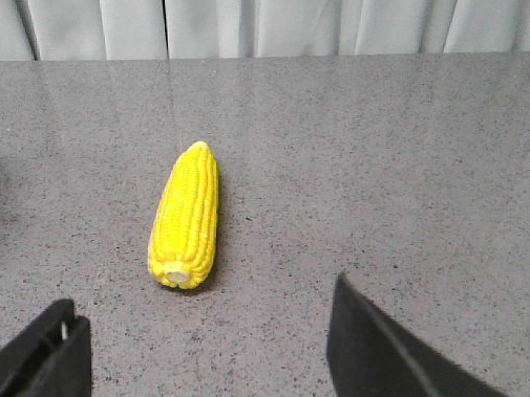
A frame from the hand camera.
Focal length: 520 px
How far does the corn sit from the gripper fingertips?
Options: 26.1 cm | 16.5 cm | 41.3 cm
26.1 cm
